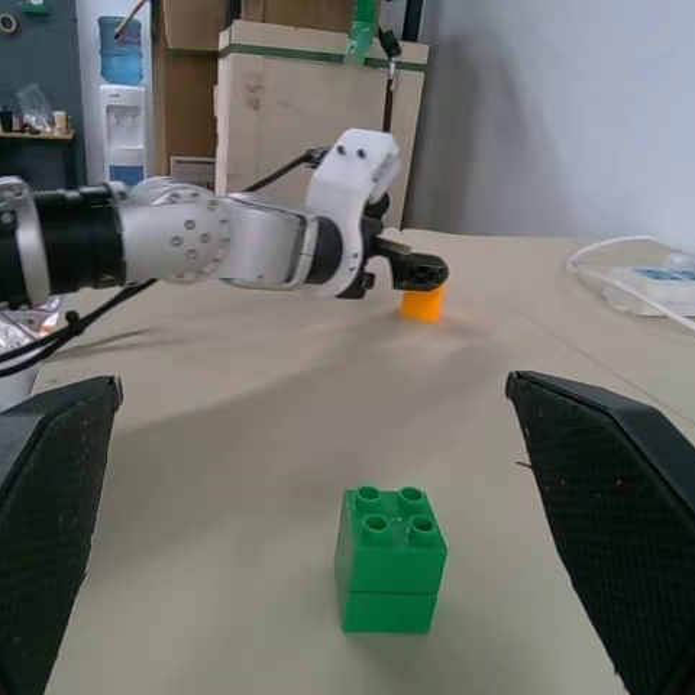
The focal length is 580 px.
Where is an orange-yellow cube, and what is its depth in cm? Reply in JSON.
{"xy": [420, 304], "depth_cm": 48.6}
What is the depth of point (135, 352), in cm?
40.0
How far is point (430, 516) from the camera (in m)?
0.199
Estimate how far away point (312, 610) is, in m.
0.214
